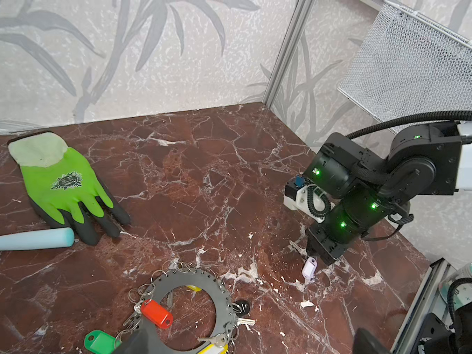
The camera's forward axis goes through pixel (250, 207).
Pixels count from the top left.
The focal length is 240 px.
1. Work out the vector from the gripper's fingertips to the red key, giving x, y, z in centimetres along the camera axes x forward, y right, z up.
(23.7, -12.7, -9.0)
